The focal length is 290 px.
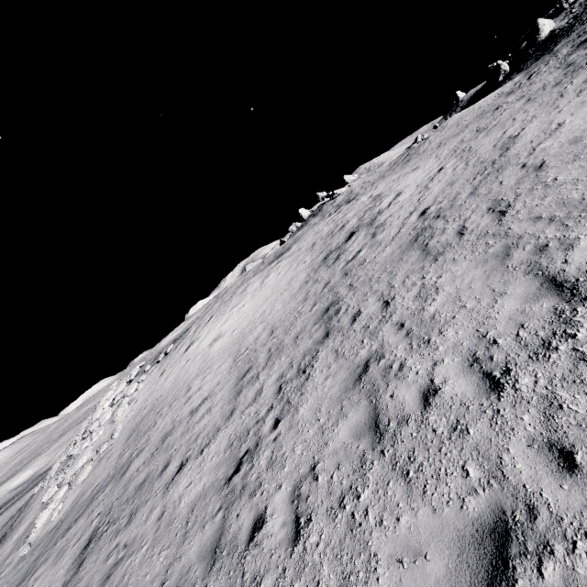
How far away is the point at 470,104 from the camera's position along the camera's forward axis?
6762 centimetres

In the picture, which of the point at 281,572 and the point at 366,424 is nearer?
the point at 281,572

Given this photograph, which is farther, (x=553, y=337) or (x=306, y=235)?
(x=306, y=235)

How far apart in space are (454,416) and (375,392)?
1774 millimetres

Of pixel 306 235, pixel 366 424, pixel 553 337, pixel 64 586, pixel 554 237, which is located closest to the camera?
pixel 553 337

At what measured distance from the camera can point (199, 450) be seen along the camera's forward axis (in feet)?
30.6

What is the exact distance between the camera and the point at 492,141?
1378 cm

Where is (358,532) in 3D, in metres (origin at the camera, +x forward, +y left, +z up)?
(4.34, -0.96, -3.54)

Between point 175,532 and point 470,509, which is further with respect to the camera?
point 175,532

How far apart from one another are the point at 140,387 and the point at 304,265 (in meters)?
13.0

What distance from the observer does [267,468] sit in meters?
6.71

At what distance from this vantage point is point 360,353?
7.64 m

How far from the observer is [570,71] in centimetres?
1438

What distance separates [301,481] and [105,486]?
11287 millimetres

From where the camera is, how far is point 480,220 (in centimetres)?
880

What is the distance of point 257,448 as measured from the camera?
297 inches

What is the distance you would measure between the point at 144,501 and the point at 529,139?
1828cm

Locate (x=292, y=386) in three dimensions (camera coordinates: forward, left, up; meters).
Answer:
(8.66, 0.04, -2.75)

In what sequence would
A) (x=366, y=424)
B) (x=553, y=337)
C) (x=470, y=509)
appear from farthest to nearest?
(x=366, y=424) → (x=553, y=337) → (x=470, y=509)

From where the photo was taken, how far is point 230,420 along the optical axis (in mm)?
9523

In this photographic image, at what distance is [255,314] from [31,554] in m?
14.0

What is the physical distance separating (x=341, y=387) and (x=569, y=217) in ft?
20.5

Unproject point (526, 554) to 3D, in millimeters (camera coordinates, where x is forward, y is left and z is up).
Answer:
(3057, -2431, -2718)
